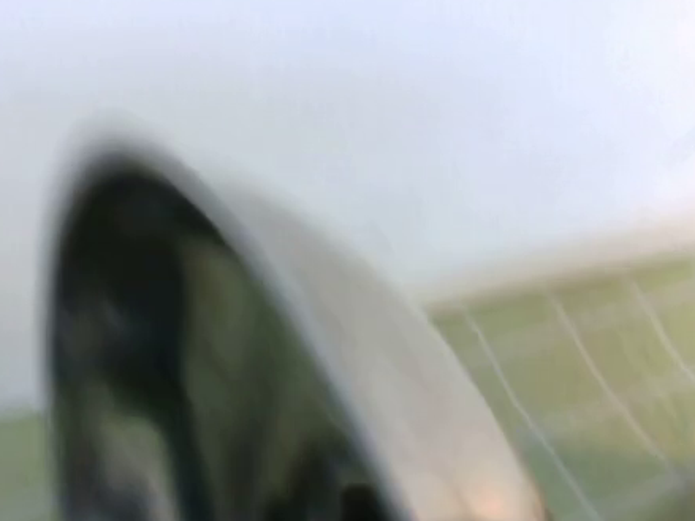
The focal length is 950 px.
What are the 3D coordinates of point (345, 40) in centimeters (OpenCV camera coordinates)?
(-0.1, -7.6, 33.6)

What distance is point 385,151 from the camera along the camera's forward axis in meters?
0.397

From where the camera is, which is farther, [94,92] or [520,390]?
[520,390]

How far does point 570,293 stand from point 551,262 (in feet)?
0.072

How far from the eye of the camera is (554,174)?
466 millimetres

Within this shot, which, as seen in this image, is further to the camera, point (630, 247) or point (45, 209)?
point (630, 247)

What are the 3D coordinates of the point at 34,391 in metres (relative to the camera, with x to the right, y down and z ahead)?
(-0.136, 0.057, 0.408)

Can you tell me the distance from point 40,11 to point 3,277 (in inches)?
4.79

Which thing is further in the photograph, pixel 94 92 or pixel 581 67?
pixel 581 67

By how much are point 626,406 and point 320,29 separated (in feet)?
0.875

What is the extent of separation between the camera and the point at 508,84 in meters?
0.398

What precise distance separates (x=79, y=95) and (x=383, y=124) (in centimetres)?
12.7

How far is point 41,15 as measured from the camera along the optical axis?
0.273 m

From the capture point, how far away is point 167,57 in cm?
30.6

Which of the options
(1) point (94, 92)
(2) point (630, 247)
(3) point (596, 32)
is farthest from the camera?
(2) point (630, 247)

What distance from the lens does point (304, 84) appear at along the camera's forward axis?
1.129 ft

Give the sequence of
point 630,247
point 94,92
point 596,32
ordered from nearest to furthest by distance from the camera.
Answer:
point 94,92 → point 596,32 → point 630,247

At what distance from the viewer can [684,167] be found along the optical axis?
50.7 centimetres

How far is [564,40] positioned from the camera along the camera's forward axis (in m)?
0.391

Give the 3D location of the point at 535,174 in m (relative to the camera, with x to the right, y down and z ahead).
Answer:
(0.088, -0.040, 0.459)

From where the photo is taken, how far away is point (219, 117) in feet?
1.110

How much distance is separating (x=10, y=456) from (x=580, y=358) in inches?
11.32

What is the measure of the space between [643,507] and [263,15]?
0.287 meters
